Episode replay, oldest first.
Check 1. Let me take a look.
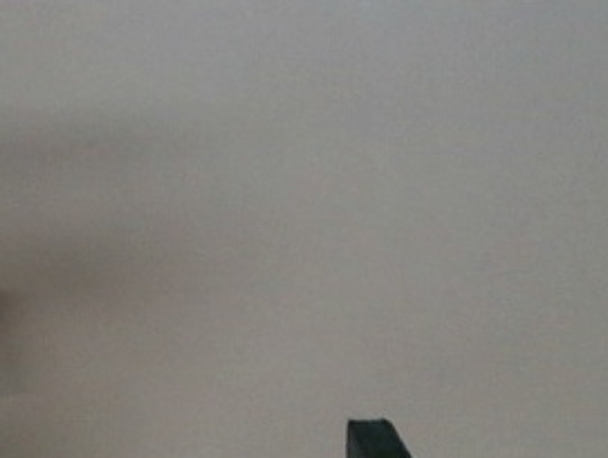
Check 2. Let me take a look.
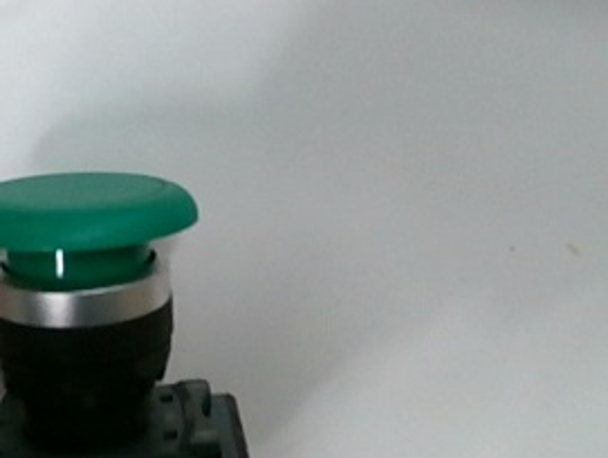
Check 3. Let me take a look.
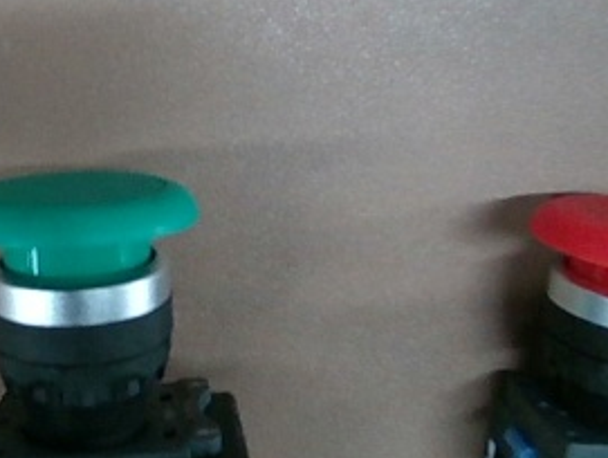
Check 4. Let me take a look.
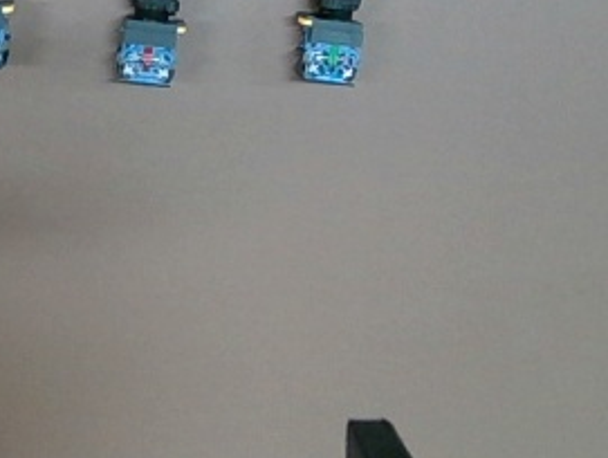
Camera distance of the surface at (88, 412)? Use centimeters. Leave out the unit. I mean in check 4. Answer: 60.8
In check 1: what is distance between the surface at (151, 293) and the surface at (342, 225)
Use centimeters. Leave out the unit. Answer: 14.6
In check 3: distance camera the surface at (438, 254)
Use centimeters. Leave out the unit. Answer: 18.0
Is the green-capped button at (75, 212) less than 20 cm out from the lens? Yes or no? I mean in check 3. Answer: yes
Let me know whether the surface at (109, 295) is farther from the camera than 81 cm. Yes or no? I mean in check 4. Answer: no
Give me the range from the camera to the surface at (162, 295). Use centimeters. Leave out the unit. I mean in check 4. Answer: 59.3
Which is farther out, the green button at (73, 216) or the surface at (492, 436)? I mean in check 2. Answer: surface at (492, 436)
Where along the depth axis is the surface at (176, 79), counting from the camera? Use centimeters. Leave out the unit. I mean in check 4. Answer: 55.0
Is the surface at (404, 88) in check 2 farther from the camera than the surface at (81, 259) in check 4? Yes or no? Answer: no
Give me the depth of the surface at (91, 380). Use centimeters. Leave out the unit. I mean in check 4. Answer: 60.1
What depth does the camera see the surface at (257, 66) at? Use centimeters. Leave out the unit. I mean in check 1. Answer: 60.0
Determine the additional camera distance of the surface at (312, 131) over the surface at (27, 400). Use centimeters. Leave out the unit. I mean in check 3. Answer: 3.9
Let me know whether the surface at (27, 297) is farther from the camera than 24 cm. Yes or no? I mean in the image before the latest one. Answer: no
